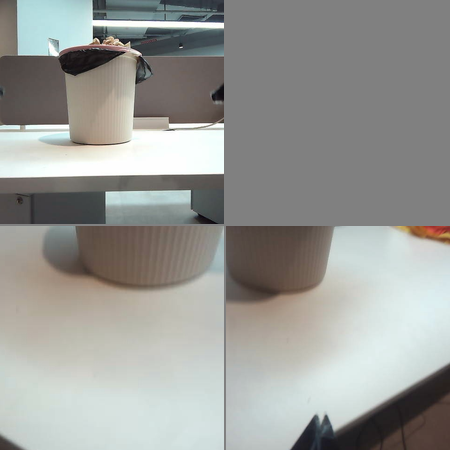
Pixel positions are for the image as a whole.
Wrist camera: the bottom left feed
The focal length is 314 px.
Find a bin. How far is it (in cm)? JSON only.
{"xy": [152, 243], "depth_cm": 35.5}
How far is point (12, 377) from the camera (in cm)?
30.3
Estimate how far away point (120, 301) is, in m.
0.386
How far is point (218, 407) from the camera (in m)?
0.262
